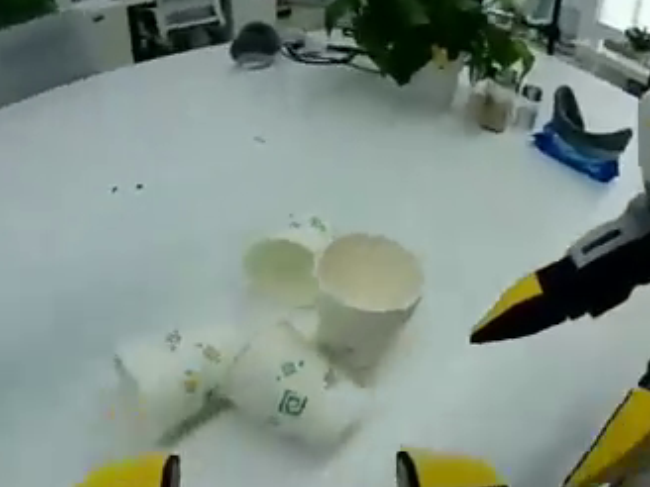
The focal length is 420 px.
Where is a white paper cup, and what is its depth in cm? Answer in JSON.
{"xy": [367, 276], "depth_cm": 27.3}
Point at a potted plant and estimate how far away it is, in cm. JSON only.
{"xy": [425, 22], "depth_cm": 59.1}
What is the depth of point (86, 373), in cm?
31.8
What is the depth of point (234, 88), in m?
0.806
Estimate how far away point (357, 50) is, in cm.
104.7
